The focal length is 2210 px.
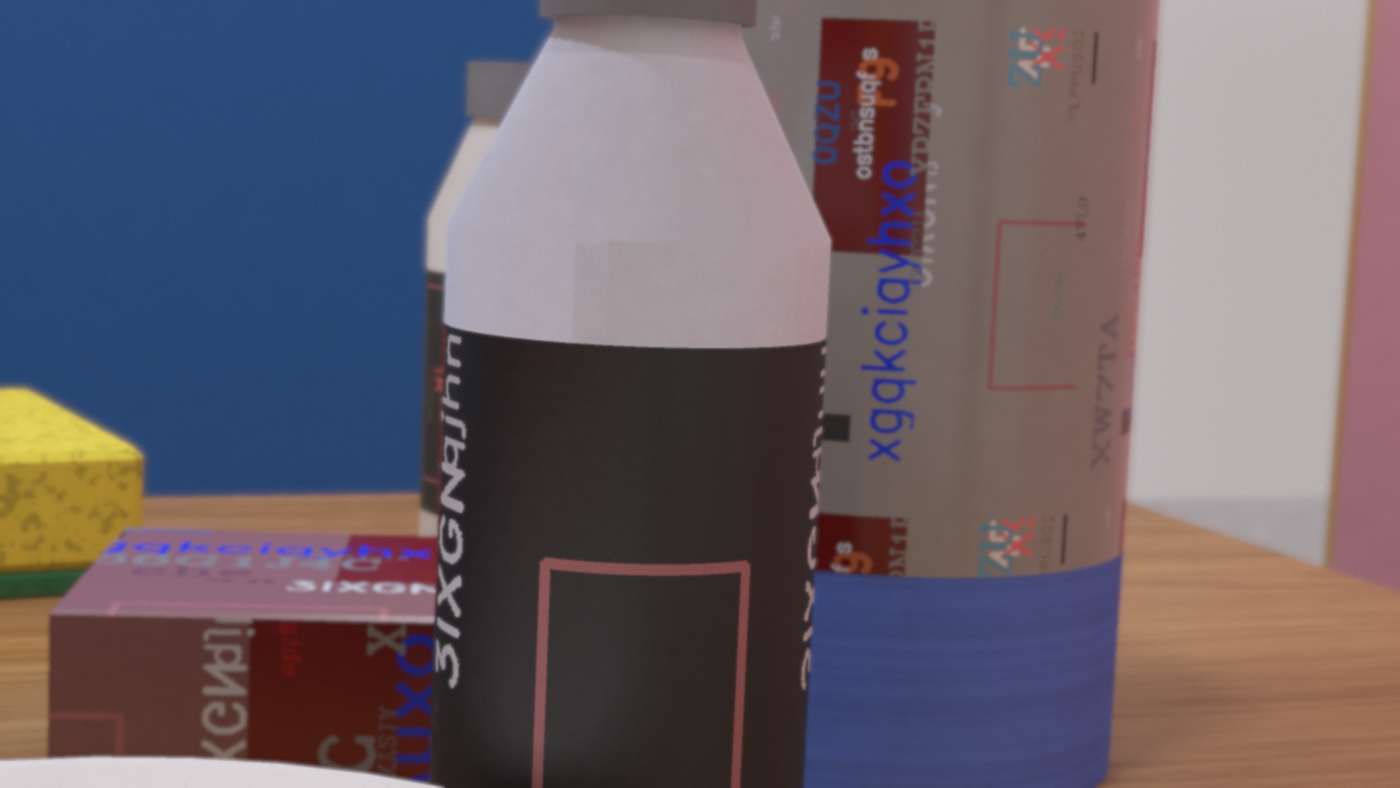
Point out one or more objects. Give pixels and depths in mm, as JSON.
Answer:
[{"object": "box", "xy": [249, 651], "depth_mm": 359}]

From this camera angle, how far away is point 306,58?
3.125 ft

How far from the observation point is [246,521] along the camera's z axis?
0.596 meters

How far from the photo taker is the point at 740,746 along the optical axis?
0.296 meters

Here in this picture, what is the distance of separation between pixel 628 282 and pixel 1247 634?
274 millimetres

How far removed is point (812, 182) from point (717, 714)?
97 mm

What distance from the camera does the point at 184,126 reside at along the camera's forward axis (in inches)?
36.98

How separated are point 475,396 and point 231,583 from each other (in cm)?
10.5

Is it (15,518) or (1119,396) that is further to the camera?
(15,518)

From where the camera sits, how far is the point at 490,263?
29.0cm

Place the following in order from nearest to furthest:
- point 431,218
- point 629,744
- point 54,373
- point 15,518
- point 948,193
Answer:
point 629,744
point 948,193
point 15,518
point 431,218
point 54,373

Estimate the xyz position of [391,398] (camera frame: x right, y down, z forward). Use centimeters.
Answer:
(-13.7, 0.2, 98.4)

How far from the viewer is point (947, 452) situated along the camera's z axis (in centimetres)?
35.3

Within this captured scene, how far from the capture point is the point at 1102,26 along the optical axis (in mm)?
356

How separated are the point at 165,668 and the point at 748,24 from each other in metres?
0.144

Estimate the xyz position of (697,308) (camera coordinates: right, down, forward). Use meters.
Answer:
(0.000, -0.011, 0.285)

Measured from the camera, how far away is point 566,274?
284 mm

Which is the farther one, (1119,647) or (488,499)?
(1119,647)
